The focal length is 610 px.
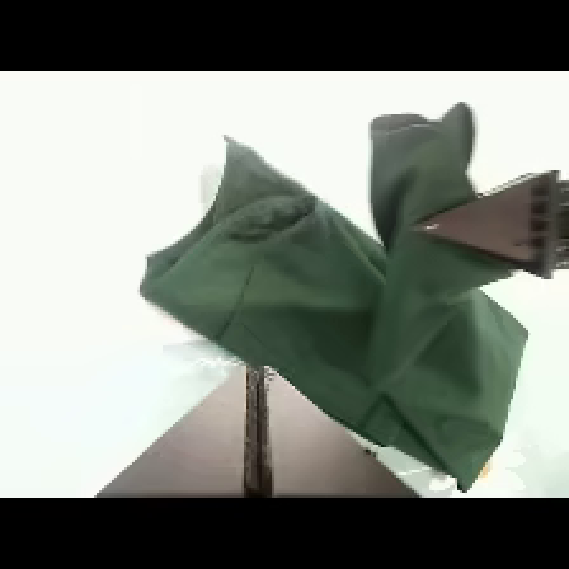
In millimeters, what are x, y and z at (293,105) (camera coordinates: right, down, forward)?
(26, -173, 557)

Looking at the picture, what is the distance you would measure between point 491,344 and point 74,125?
15.43 inches

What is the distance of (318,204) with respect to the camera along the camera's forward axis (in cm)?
52.1

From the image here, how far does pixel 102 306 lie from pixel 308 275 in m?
0.166

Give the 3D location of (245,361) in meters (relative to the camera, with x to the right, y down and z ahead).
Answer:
(-0.016, 0.053, 0.475)

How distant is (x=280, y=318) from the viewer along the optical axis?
1.598ft

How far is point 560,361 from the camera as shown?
629mm

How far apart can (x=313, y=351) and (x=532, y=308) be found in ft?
0.905

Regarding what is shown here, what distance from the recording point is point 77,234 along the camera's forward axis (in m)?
0.449

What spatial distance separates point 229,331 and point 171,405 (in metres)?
0.072

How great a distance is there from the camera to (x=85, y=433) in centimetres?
41.7

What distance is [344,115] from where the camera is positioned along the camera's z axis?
1.902ft

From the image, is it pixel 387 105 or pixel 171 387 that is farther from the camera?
pixel 387 105

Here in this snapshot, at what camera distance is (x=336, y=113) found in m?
0.576

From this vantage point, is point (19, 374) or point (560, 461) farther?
point (560, 461)

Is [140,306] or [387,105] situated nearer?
[140,306]

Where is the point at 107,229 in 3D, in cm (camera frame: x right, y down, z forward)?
(-11.8, -4.9, 45.9)

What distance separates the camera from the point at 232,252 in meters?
0.488

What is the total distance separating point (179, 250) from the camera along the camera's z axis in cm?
47.9

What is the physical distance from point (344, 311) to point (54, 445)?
0.791 feet

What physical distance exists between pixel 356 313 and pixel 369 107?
220 millimetres
